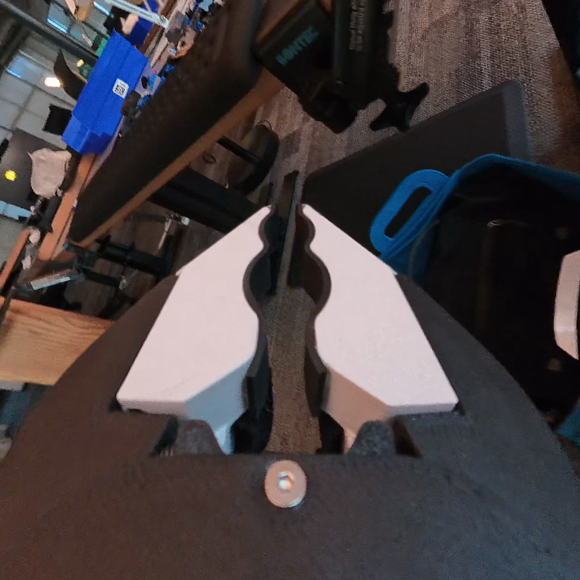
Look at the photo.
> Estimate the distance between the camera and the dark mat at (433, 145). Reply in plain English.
Roughly 0.956 m from the viewpoint.
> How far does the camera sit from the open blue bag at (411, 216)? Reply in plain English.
Approximately 0.668 m.
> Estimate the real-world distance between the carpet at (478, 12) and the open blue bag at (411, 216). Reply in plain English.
Roughly 0.855 m.
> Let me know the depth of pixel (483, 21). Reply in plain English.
Roughly 0.947 m from the viewpoint.
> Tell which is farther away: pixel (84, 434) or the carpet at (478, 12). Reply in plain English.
The carpet at (478, 12), by depth.
